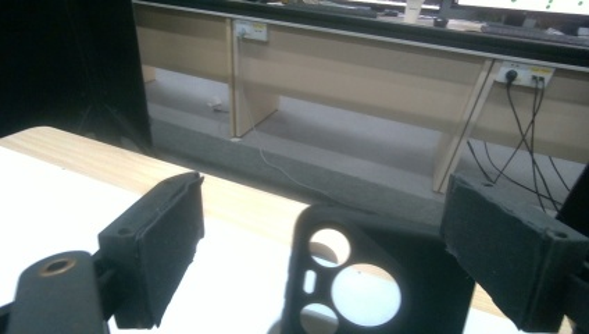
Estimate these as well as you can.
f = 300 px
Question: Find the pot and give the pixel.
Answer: not in this picture

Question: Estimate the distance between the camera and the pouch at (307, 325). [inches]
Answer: pouch not found

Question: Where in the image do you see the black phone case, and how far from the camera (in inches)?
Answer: (368, 279), 11.5 inches

